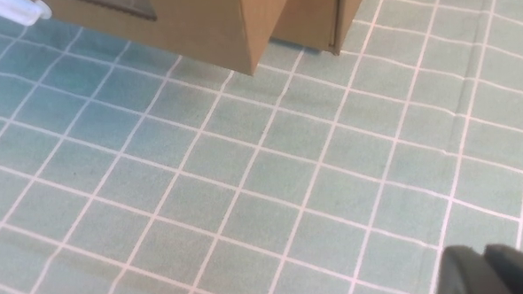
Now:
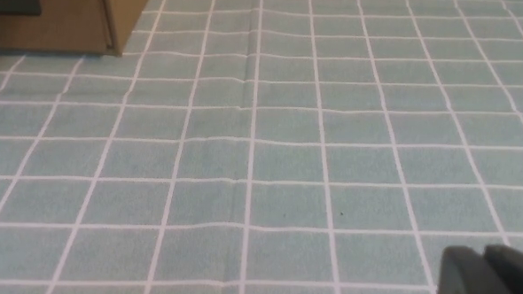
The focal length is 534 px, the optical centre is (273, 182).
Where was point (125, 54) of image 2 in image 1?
[342, 52]
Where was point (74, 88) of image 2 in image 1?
[292, 90]
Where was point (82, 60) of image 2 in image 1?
[302, 54]
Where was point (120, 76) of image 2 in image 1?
[334, 83]
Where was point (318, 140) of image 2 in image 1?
[518, 214]
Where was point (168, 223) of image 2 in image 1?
[359, 277]
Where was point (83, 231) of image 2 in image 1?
[289, 265]
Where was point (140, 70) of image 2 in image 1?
[354, 78]
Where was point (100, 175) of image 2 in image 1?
[307, 205]
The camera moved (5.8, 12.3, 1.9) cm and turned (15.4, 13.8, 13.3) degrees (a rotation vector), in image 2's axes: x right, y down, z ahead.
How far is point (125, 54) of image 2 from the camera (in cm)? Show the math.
In image 1: (342, 52)
Lens distortion: small
With the camera's turn undone = (342, 52) rotated by (-15.4, -13.8, -13.3) degrees = (198, 200)
Shift in y = 200 - 54 = 146 px
Pixels from centre = 200 - 182 = 18 px
Depth = (focal length * move down - pixels from centre * move ahead) / shift = (534 * 12.3 - 18 * 1.9) / 146 = (6568.2 - 34.2) / 146 = 6534 / 146 = 44.8 cm
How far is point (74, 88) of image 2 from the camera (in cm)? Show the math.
In image 1: (292, 90)
Lens distortion: small
With the camera's turn undone = (292, 90) rotated by (-15.4, -13.8, -13.3) degrees = (157, 247)
Shift in y = 247 - 88 = 159 px
Pixels from centre = 247 - 182 = 65 px
Depth = (focal length * move down - pixels from centre * move ahead) / shift = (534 * 12.3 - 65 * 1.9) / 159 = (6568.2 - 123.5) / 159 = 6444.7 / 159 = 40.5 cm
